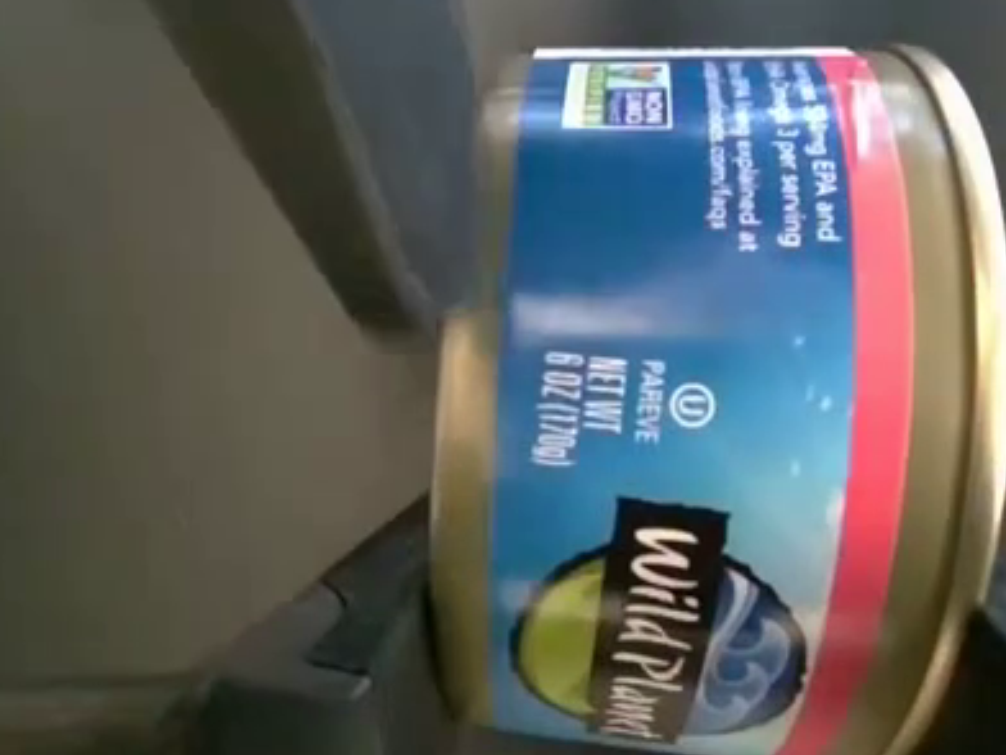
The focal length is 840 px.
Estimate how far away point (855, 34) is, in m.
0.163
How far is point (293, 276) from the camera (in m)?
0.160
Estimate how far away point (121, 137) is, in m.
0.169
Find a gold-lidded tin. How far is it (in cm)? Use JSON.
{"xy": [961, 350], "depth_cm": 6.3}
